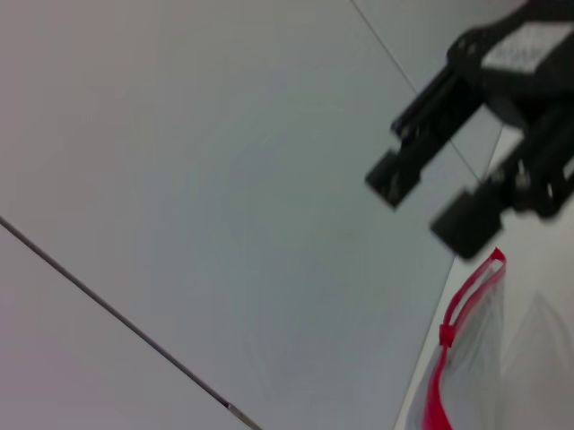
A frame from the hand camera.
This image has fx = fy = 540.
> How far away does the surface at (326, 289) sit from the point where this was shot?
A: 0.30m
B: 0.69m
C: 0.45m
C
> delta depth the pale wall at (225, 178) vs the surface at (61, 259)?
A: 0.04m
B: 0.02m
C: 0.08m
C
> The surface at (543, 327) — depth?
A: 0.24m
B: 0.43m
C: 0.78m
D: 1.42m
B
